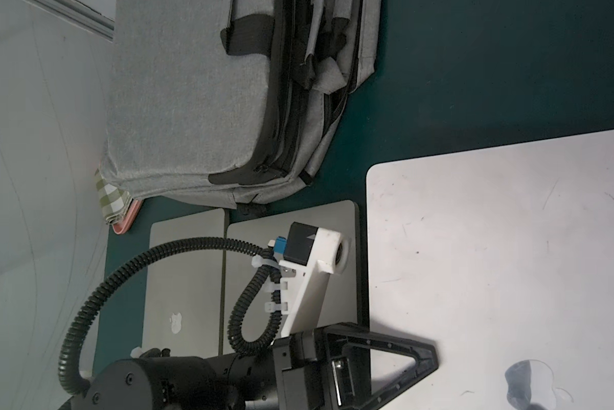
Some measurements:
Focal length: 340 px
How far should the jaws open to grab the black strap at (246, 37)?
40 mm
